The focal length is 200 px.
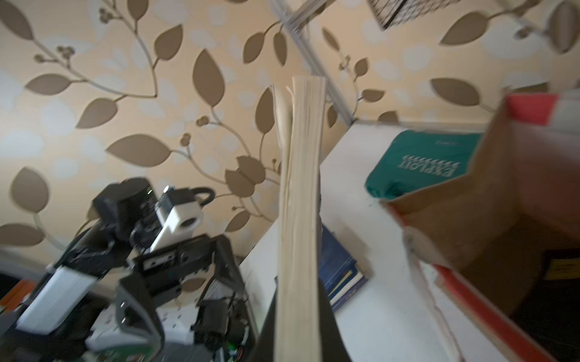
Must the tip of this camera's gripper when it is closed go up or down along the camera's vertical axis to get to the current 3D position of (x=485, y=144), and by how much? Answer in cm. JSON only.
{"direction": "up", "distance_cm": 8.2}

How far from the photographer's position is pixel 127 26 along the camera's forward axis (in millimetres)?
535

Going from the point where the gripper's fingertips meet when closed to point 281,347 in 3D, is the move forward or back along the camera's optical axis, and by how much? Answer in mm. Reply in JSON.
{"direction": "back", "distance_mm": 37}

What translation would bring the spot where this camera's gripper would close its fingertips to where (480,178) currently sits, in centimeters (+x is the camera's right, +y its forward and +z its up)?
(20.7, 13.2, 4.9)

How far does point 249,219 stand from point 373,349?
58.4 centimetres

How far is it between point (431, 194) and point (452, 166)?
0.254m

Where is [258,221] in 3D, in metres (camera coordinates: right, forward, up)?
(-0.153, 0.848, -0.172)

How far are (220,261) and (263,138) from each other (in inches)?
20.62

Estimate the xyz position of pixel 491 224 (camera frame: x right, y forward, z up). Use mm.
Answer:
(279, 288, -63)

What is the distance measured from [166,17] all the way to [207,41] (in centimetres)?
11.1

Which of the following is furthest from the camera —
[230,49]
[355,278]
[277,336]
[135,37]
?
[230,49]

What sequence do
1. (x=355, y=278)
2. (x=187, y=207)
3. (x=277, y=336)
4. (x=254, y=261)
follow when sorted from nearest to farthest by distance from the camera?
1. (x=277, y=336)
2. (x=187, y=207)
3. (x=355, y=278)
4. (x=254, y=261)

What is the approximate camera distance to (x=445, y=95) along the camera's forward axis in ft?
1.697

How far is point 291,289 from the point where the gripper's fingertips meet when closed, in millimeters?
39

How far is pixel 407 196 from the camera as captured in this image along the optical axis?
0.685 feet

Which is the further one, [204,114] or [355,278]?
[204,114]

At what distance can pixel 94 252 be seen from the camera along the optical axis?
0.306 m

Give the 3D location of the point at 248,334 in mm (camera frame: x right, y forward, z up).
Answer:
(-124, 538, -389)

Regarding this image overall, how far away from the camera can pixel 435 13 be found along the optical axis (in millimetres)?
402

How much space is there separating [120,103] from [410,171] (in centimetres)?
78.0

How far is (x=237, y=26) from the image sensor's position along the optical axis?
2.112ft

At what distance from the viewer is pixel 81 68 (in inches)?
20.35

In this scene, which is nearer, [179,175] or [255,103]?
[179,175]

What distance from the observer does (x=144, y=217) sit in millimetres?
314

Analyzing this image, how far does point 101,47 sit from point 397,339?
903 millimetres

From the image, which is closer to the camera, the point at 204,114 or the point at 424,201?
the point at 424,201

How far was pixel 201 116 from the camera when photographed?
0.663m
